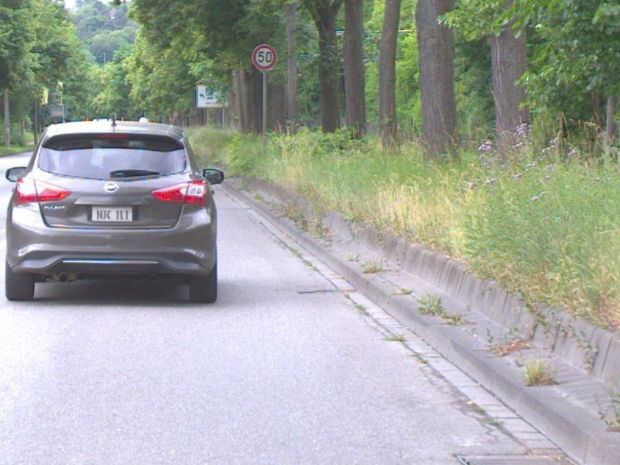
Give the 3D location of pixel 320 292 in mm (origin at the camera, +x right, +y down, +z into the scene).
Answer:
(96, 553, 23407)

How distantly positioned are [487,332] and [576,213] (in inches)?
41.7

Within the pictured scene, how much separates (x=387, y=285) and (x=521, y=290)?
18.0 feet

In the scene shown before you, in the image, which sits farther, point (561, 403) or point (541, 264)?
point (541, 264)

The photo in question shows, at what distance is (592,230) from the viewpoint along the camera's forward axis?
16541 millimetres

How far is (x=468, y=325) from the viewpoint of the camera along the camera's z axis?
17.7m

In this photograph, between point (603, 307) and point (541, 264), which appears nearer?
point (603, 307)

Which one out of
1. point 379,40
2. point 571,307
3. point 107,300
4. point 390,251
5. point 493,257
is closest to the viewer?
point 571,307

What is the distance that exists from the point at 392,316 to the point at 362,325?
0.93 metres

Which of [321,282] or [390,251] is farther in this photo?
[390,251]

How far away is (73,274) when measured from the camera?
64.9 feet

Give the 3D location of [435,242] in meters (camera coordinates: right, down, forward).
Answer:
(1.16, 0.09, 23.49)

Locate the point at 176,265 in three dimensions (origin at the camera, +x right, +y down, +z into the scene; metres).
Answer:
(-1.05, 0.26, 19.83)

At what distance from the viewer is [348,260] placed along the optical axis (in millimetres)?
27344

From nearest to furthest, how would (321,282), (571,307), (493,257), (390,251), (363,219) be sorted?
1. (571,307)
2. (493,257)
3. (321,282)
4. (390,251)
5. (363,219)

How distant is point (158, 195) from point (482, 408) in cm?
657

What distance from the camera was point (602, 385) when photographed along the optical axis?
43.8ft

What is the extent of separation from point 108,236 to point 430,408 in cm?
643

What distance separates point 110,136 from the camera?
66.1 feet

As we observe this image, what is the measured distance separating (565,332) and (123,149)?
638cm

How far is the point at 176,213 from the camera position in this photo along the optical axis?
19918 mm

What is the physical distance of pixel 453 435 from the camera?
1262 cm

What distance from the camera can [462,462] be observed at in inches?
455
